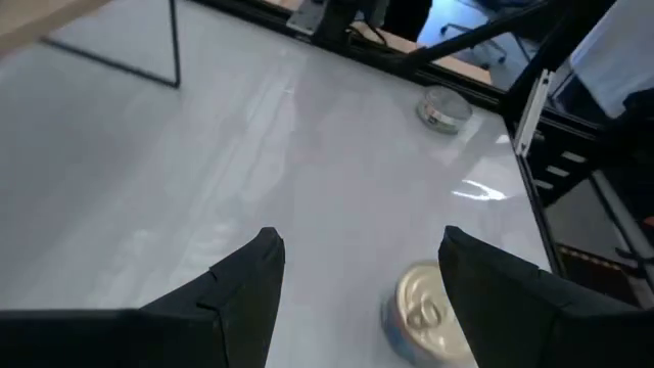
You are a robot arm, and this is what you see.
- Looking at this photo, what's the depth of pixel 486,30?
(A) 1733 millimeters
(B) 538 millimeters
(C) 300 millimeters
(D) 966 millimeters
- B
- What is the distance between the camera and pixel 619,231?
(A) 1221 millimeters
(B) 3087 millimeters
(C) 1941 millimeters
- C
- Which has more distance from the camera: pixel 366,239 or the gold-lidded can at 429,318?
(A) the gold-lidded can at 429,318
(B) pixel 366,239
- B
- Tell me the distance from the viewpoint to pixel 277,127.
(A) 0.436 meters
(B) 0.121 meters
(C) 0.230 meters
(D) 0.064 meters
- A
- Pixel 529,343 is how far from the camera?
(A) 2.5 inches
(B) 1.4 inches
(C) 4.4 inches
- A
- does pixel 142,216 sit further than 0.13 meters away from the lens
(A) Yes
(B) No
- A
